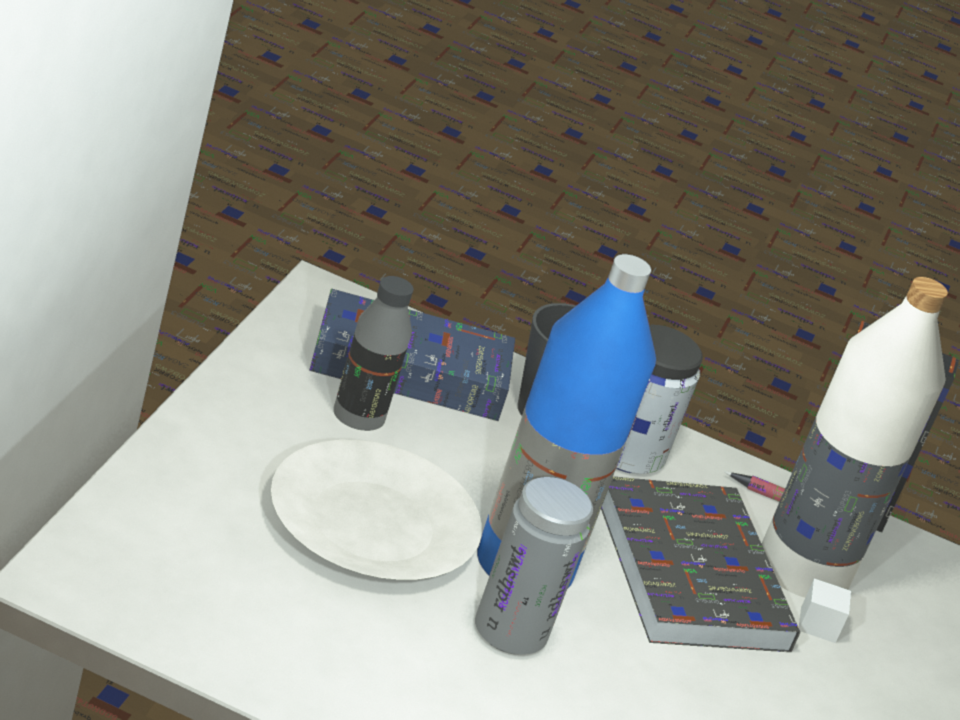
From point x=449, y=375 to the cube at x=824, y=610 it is 0.4m.
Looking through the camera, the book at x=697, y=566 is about 1.9m away.
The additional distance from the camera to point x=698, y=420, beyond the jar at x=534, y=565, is 2.2m.
